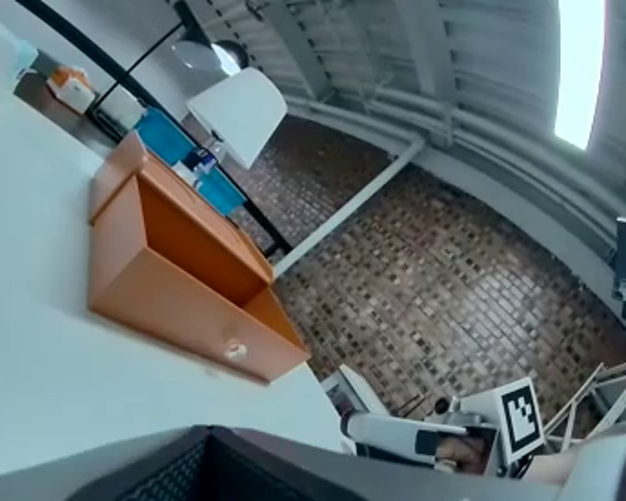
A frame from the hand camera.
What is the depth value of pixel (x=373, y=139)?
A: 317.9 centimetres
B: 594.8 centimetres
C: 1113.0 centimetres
A
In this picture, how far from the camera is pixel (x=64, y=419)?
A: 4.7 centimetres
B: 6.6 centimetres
B
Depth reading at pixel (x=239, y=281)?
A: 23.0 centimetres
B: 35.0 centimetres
B
